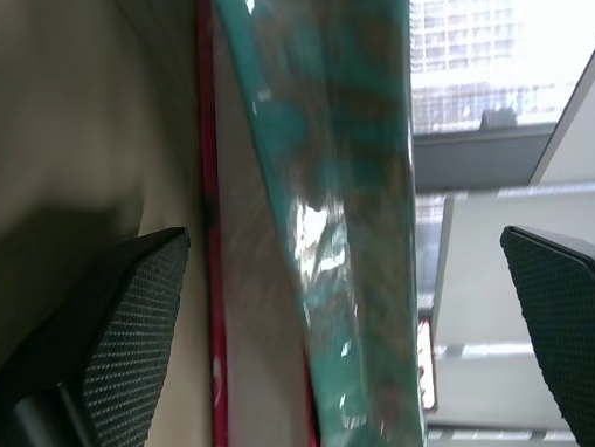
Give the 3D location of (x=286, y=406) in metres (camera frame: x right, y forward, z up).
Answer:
(-0.003, 0.139, -0.055)

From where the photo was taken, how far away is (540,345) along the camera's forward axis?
89 millimetres

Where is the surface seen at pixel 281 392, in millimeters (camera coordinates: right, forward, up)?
(-5, 140, -51)

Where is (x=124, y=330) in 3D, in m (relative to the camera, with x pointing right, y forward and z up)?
(-0.025, 0.069, -0.016)

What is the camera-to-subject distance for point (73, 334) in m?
0.06

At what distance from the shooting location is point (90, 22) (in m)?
0.09

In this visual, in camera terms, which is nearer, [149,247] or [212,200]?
[149,247]

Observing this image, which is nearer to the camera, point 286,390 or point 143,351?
point 143,351

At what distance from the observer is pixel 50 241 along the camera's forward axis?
0.08m

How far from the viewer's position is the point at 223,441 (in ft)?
0.48

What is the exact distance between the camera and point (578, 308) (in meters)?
0.08

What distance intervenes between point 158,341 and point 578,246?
0.251 feet

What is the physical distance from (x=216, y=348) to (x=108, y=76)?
89 mm

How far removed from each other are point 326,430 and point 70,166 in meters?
0.10

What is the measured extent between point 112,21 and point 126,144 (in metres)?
0.03

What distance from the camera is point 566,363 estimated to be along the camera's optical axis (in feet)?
0.26

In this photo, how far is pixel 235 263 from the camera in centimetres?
14.1

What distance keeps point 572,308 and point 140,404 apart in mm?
73

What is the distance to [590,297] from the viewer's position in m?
0.07

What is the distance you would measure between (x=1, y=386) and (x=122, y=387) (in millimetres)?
16

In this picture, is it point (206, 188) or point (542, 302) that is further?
point (206, 188)
